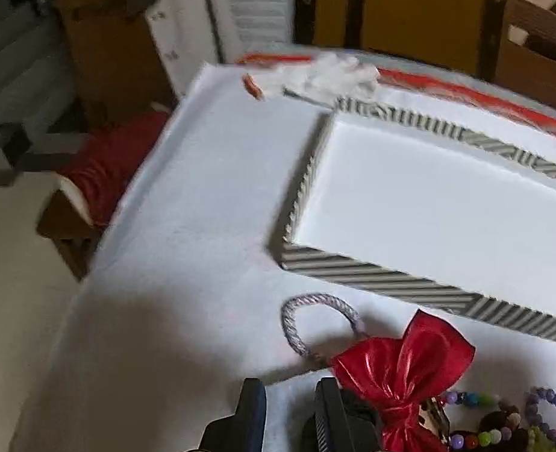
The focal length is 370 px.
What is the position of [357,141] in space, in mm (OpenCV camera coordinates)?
(87, -96, 403)

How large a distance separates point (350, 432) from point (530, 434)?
215 millimetres

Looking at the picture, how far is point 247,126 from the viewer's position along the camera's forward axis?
1.403ft

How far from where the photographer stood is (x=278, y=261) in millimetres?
299

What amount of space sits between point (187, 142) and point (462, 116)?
1.224ft

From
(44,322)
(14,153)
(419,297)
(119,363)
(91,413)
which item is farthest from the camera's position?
(14,153)

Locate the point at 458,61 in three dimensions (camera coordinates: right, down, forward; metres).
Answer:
(0.490, -0.487, 0.885)

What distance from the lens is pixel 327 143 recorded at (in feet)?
1.287

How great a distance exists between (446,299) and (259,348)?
14.4 centimetres

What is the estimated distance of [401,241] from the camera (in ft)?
1.021

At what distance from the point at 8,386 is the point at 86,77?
100.1cm

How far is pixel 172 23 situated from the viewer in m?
0.850

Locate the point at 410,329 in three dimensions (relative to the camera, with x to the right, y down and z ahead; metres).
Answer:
(0.079, 0.060, 0.204)

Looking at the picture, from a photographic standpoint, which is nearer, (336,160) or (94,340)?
(94,340)

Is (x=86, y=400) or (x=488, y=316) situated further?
(x=488, y=316)

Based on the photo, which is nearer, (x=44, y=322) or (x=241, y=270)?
(x=241, y=270)

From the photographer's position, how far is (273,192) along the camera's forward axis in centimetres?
35.2

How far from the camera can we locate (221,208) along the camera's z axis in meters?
0.339

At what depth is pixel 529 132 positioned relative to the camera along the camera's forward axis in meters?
0.467

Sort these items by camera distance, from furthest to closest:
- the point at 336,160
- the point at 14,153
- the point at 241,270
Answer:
the point at 14,153, the point at 336,160, the point at 241,270

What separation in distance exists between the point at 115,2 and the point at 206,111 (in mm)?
680

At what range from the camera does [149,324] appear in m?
0.262

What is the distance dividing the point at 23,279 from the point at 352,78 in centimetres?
133.8
